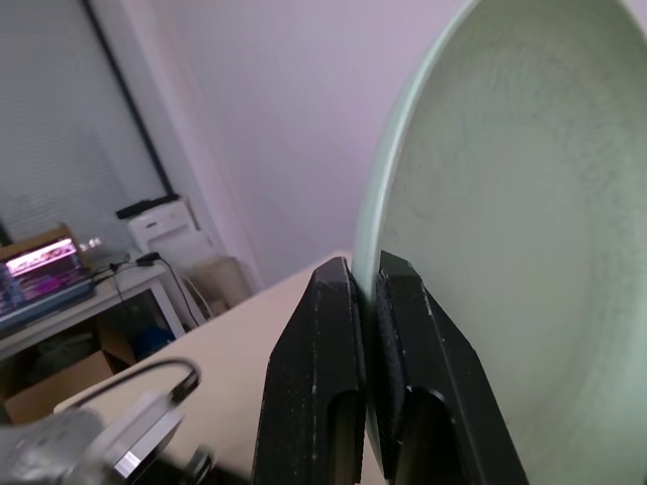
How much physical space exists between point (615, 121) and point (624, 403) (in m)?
0.11

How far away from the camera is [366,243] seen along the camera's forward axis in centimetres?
7.8

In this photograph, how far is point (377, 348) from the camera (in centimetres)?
7.4

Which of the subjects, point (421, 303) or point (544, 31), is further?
point (544, 31)

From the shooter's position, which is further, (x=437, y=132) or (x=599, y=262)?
(x=599, y=262)

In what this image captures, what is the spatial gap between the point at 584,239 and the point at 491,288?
0.197ft

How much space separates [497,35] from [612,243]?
0.341 ft

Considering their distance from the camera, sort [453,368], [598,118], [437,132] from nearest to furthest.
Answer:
[453,368] < [437,132] < [598,118]

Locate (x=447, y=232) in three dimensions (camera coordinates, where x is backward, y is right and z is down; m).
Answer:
(-0.119, 0.039, -0.003)

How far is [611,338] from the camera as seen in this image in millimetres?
162

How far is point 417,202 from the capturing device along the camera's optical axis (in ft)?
0.37

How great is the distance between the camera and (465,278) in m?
0.12

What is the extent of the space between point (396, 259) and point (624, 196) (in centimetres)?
14.1

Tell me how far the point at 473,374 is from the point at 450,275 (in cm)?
6.0

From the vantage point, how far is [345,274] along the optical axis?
0.255 ft

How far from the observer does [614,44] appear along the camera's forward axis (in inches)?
5.54

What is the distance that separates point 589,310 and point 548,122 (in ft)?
0.26

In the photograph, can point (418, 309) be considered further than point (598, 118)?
No

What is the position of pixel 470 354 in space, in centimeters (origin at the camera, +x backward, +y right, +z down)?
(-6.5, 2.5, 1.8)

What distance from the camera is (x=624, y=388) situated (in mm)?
155

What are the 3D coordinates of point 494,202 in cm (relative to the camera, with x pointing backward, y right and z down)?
(-13.0, 5.8, -1.3)

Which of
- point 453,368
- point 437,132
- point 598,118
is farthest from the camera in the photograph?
point 598,118

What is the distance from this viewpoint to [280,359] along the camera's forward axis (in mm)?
64
